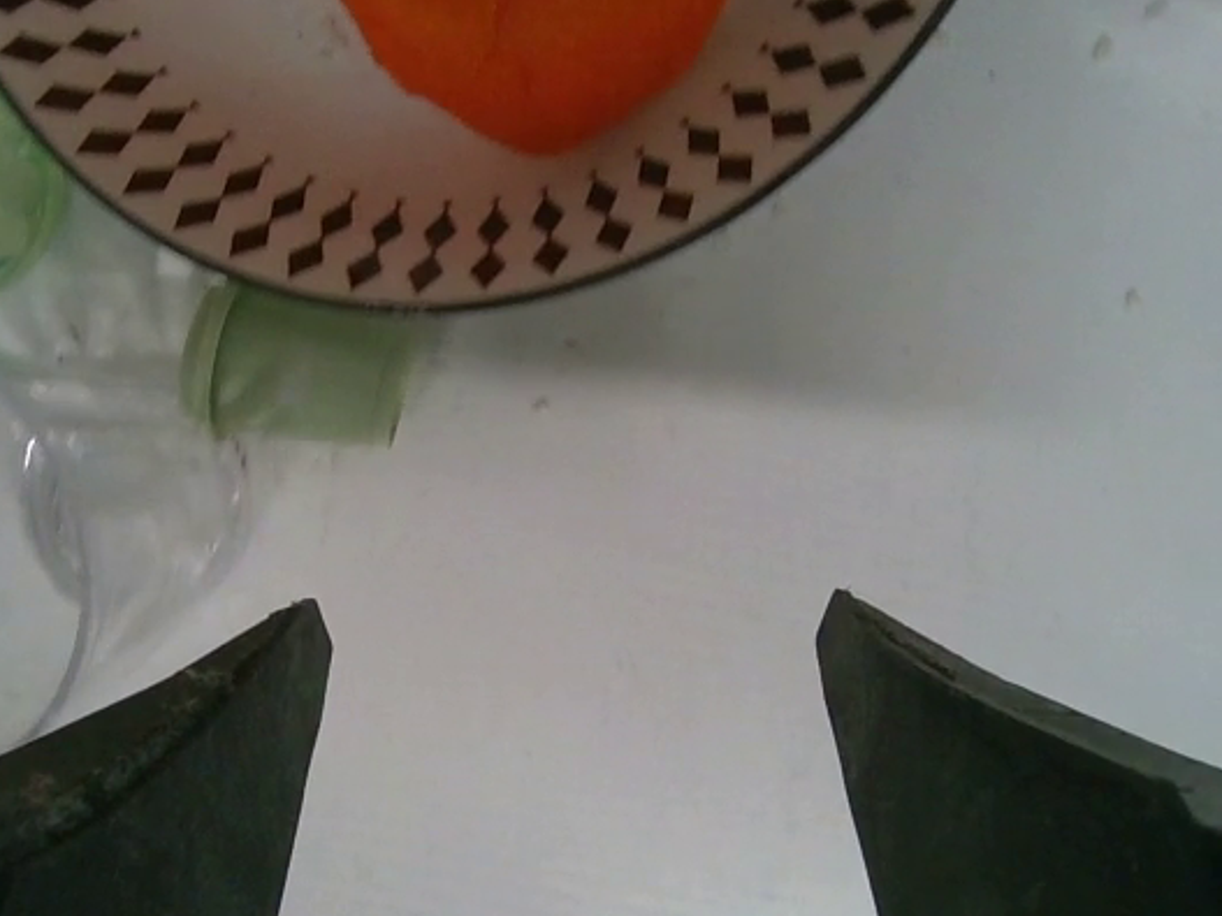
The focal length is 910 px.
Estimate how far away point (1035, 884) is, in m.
0.080
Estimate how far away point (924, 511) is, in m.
0.183
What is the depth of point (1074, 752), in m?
0.076
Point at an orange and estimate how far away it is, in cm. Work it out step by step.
Pixel: (541, 31)
Opposite edges: (365, 37), (706, 37)
Apparent size = 706 - 365 = 341 px
True size ≈ 6.1 cm
Depth = focal length * true size / apparent size = 910 * 6.1 / 341 = 16.3 cm
